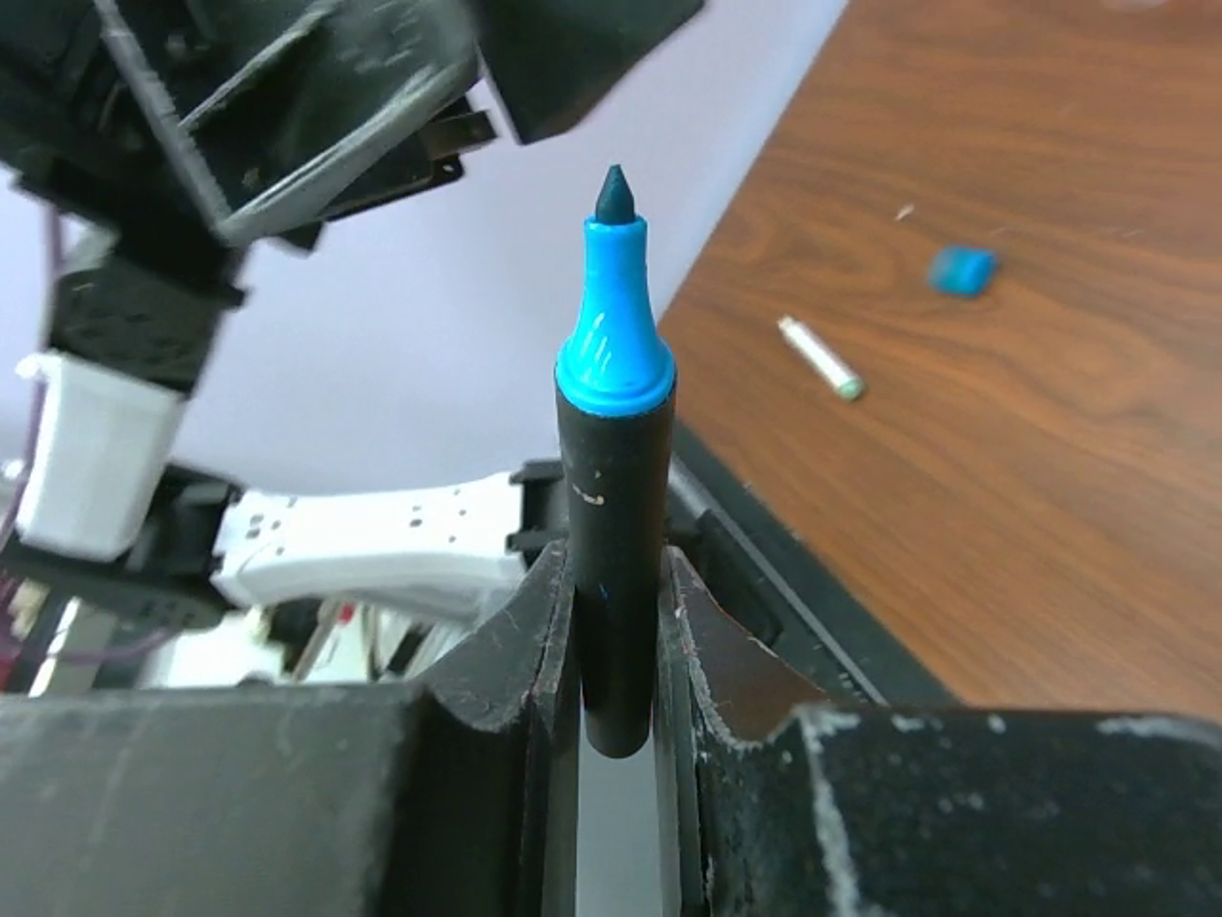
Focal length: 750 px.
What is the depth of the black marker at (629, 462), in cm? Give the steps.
Real size ≈ 1.5 cm
Edges: (562, 462), (669, 462)
Apparent size = 669 − 562 = 107 px
Depth = focal length × real size / apparent size = 750 × 1.5 / 107 = 10.5 cm
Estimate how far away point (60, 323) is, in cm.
29.3
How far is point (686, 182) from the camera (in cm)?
71.6
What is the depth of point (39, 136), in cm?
24.2
